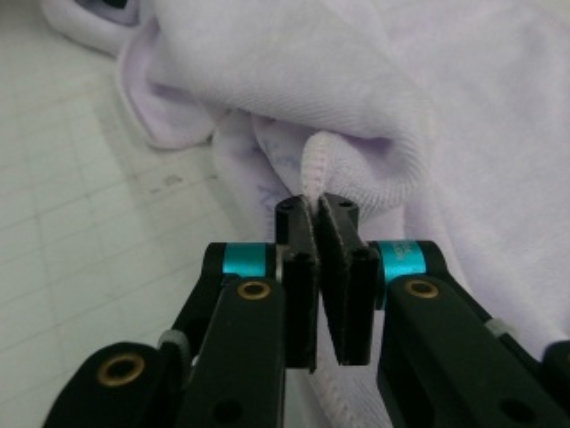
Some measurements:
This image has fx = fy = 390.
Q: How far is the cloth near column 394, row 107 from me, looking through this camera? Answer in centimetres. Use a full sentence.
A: The cloth near column 394, row 107 lies at roughly 13.2 centimetres from the camera.
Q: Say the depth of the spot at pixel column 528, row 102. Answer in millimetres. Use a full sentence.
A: In this image, the depth of the spot at pixel column 528, row 102 is roughly 206 millimetres.
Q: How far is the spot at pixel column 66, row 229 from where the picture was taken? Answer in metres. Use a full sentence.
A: The spot at pixel column 66, row 229 is at a depth of 0.169 metres.
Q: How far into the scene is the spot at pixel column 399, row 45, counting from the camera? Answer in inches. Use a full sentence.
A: The spot at pixel column 399, row 45 sits 9.3 inches from the camera.
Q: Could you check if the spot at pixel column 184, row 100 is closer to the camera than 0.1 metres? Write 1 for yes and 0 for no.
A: 0
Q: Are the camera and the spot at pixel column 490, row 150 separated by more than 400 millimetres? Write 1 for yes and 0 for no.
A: 0
